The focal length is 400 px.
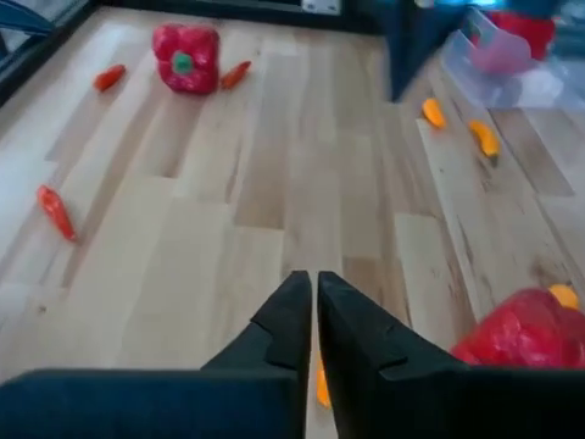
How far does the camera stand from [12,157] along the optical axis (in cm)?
32.0

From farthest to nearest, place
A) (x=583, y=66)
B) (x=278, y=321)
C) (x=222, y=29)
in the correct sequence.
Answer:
1. (x=222, y=29)
2. (x=583, y=66)
3. (x=278, y=321)

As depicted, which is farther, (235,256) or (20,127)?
(20,127)

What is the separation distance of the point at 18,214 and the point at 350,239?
24.6 centimetres

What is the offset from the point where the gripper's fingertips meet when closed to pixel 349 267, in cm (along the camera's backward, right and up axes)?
(-17.2, 3.3, -1.4)

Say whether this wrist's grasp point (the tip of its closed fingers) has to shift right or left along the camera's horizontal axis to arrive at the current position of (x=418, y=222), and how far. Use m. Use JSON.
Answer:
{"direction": "right", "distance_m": 0.094}

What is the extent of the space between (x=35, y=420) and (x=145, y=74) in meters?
0.451

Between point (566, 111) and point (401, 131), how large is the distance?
218 millimetres

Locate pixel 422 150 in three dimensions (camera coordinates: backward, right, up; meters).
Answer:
(-0.385, 0.125, 0.066)

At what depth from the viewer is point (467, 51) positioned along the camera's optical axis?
455 mm

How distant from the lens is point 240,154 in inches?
13.91

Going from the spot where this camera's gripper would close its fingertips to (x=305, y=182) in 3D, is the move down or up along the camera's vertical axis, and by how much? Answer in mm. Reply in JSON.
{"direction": "up", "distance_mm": 52}

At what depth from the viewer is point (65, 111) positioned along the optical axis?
0.370 metres

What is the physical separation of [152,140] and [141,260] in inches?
5.23

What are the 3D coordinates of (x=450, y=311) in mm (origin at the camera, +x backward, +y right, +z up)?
(-266, 105, -62)

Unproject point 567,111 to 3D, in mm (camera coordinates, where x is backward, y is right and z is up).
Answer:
(-463, 318, 125)

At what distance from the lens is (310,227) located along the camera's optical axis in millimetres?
303

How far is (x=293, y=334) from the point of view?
6.9cm

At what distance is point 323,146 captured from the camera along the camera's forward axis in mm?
372

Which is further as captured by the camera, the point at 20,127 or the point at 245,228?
the point at 20,127

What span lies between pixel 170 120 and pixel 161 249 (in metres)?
0.157

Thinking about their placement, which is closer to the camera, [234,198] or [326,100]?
[234,198]

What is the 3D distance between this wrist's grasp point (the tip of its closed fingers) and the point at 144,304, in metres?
0.171

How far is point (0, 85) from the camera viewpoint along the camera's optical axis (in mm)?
360

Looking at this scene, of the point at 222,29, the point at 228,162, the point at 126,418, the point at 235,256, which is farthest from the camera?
the point at 222,29

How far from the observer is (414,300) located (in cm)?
26.9

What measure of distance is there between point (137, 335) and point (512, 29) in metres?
0.457
